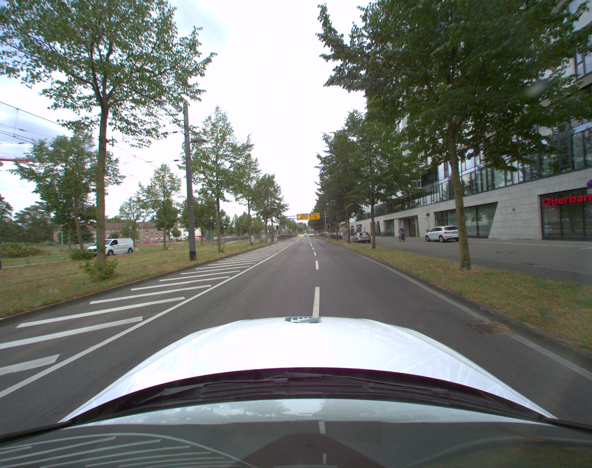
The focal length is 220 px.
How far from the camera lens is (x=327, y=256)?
14444 millimetres

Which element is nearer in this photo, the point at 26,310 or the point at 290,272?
the point at 26,310

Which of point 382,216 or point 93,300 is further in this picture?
point 382,216

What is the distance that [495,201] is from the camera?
835 inches

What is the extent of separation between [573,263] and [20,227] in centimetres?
13146

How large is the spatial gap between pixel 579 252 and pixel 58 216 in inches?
1775

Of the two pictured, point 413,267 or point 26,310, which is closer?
point 26,310

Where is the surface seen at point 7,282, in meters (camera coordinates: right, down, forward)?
(-10.86, 1.81, 8.22)

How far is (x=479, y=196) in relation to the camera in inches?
904

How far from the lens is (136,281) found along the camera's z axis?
7.08 m

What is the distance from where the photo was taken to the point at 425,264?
876cm

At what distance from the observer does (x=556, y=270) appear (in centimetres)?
719

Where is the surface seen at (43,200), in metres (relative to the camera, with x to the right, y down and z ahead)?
(-30.39, -3.72, 26.25)

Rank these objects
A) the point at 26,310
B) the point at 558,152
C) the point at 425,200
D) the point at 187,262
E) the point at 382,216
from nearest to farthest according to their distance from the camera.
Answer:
the point at 26,310
the point at 558,152
the point at 187,262
the point at 425,200
the point at 382,216

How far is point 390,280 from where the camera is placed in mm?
6923

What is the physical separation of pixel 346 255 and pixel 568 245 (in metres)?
12.8

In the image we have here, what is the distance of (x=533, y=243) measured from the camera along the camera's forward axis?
15356 mm

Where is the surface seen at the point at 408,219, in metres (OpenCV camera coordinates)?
(21.51, -2.63, 44.05)

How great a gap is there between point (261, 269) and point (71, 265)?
13646 mm

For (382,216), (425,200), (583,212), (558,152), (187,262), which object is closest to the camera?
(558,152)

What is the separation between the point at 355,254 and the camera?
48.6ft

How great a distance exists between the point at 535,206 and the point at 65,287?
1107 inches

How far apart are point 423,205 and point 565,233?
1916 cm
